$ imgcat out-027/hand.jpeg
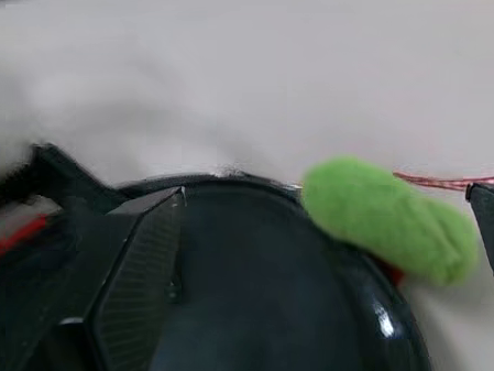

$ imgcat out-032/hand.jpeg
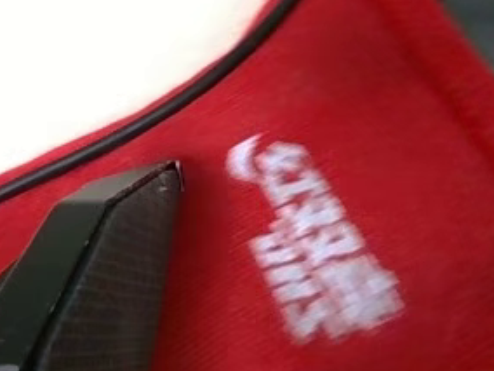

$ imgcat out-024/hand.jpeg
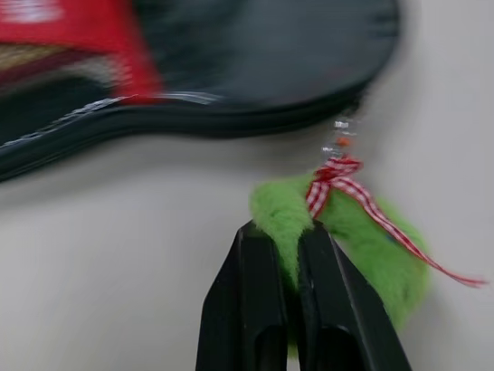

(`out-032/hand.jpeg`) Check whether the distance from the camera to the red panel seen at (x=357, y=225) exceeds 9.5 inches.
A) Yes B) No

B

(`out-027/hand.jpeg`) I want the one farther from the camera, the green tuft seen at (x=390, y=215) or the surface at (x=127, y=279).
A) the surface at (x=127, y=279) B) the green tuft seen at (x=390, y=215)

B

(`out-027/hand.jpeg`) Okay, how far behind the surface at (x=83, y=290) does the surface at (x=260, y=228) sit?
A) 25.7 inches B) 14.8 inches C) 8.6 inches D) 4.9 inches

D

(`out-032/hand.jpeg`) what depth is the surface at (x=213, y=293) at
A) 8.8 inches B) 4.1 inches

B

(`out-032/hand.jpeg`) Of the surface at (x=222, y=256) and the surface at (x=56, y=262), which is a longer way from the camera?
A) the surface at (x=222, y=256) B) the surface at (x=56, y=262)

A

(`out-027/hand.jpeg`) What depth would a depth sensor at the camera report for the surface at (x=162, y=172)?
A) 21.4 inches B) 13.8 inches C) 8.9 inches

C

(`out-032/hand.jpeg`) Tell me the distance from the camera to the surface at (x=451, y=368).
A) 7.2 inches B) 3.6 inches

B

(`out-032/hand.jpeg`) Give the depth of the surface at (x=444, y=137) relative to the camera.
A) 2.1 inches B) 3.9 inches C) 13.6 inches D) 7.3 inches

B

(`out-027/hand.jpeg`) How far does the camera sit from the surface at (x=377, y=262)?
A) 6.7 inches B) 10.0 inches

A

